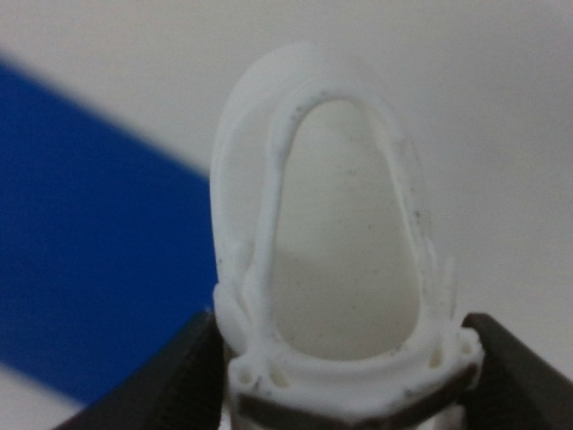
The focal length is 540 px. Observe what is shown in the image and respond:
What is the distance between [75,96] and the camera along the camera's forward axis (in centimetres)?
20.0

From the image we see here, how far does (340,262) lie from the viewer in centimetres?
11.9

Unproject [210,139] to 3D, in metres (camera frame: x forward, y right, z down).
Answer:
(0.208, -0.029, -0.029)

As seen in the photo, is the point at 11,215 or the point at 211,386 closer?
the point at 211,386

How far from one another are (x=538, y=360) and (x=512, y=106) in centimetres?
15.4

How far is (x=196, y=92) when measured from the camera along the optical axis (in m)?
0.21

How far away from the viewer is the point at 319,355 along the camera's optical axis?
0.12 meters

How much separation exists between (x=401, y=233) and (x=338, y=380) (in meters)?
0.13

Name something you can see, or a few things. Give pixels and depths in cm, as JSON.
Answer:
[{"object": "white table", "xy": [572, 142], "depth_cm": 22.5}, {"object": "mat", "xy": [45, 239], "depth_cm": 20.3}]

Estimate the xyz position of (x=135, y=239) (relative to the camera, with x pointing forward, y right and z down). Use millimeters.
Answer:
(207, -57, 9)

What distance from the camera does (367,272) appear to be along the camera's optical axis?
0.12 meters

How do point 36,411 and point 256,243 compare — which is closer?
point 256,243

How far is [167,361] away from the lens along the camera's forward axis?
0.306 ft

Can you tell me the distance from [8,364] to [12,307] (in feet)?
0.07

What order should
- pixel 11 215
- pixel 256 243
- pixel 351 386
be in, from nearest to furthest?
pixel 351 386 → pixel 256 243 → pixel 11 215

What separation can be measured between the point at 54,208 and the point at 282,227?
114 millimetres

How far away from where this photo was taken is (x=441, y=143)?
219 millimetres

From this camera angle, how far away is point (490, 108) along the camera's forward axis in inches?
8.66
